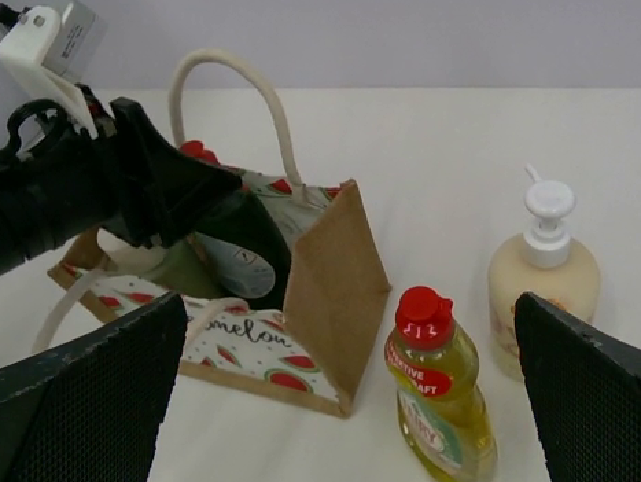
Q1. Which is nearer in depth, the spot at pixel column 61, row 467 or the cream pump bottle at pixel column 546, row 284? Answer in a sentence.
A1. Between the spot at pixel column 61, row 467 and the cream pump bottle at pixel column 546, row 284, the lens is nearest to the spot at pixel column 61, row 467.

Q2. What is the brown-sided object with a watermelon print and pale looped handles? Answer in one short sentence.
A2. It is a carrier bag with handles.

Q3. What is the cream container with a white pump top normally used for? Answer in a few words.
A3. Dispensing liquid soap or lotion

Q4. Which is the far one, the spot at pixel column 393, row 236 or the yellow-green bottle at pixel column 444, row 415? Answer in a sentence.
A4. From the camera's viewpoint, the farther of the spot at pixel column 393, row 236 and the yellow-green bottle at pixel column 444, row 415 is the spot at pixel column 393, row 236.

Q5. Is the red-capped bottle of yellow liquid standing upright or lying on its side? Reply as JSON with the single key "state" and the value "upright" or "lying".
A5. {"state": "upright"}

